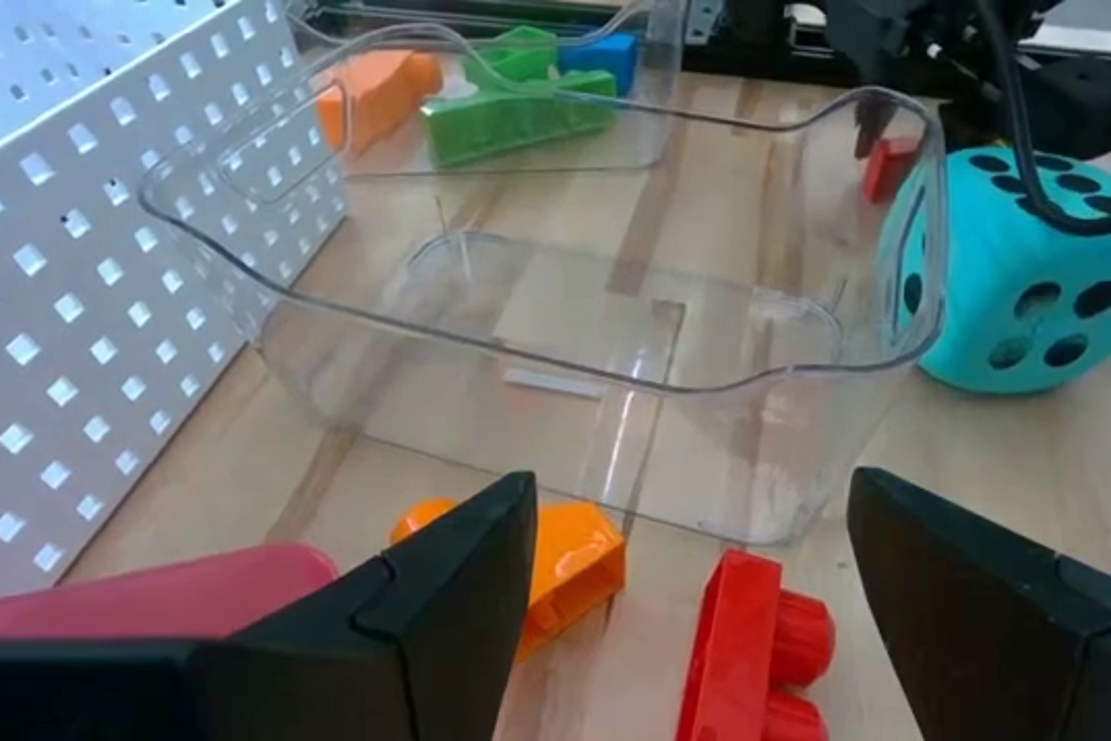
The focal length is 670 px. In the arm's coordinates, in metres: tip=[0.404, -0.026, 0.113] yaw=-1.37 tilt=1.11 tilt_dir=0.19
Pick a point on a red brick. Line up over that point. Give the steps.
Red brick: at (756, 653)
Spot straight below the gripper: (661, 736)
Offset right in the image ~ 0.026 m
Offset up in the image ~ 0.012 m
Image right, in the arm's axes = (cos(yaw), sin(yaw)) = (cos(-1.37), sin(-1.37)) = (0.199, -0.980)
Image up, in the arm's axes = (-sin(yaw), cos(yaw)) = (0.980, 0.199)
Move = offset right * image right + offset up * image up = 0.026 * (0.199, -0.980) + 0.012 * (0.980, 0.199) = (0.017, -0.023) m
Goal = tip + move = (0.404, -0.026) + (0.017, -0.023) = (0.421, -0.049) m
Distance to move = sqrt(0.017**2 + (-0.023)**2) = 0.029 m
Lined up already (within 0.02 m)? 0.029 >= 0.02, so no
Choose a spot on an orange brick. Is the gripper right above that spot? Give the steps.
Orange brick: at (559, 570)
Spot straight below the gripper: (661, 736)
Offset right in the image ~ -0.032 m
Offset up in the image ~ 0.038 m
Image right, in the arm's axes = (cos(yaw), sin(yaw)) = (cos(-1.37), sin(-1.37)) = (0.199, -0.980)
Image up, in the arm's axes = (-sin(yaw), cos(yaw)) = (0.980, 0.199)
Move = offset right * image right + offset up * image up = -0.032 * (0.199, -0.980) + 0.038 * (0.980, 0.199) = (0.031, 0.039) m
Goal = tip + move = (0.404, -0.026) + (0.031, 0.039) = (0.435, 0.013) m
Distance to move = sqrt(0.031**2 + 0.039**2) = 0.050 m
Lined up (within 0.02 m)? 0.050 >= 0.02, so no
